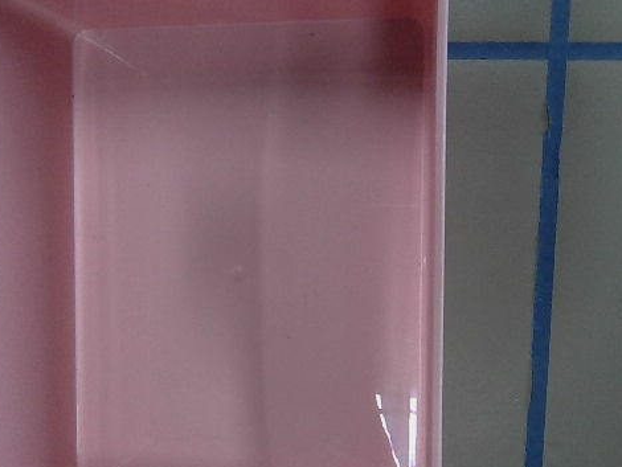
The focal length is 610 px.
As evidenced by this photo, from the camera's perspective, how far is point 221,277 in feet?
1.259

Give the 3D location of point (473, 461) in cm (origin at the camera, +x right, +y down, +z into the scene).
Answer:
(9.7, 13.6, 36.0)

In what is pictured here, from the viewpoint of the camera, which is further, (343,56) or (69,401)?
(69,401)

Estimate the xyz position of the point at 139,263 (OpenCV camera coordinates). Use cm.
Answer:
(-10.8, 1.9, 39.3)

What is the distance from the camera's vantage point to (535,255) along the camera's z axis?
1.148 ft

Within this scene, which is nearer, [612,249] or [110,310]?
[612,249]

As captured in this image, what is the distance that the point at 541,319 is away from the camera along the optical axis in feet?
1.149

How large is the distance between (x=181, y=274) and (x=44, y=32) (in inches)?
6.49

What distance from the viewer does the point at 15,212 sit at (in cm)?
35.3

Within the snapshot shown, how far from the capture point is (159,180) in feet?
1.277

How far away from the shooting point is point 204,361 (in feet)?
1.271

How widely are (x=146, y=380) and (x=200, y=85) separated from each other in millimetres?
189

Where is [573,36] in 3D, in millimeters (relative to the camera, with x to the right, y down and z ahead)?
(149, -112, 343)

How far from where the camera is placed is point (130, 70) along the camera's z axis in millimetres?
390

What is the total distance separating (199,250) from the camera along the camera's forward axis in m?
0.386

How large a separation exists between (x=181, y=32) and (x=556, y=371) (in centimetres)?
30.4

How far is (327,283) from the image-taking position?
1.218 ft

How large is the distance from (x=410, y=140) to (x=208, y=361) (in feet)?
0.607

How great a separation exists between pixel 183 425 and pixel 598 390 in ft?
0.832

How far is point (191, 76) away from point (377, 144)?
12.3cm
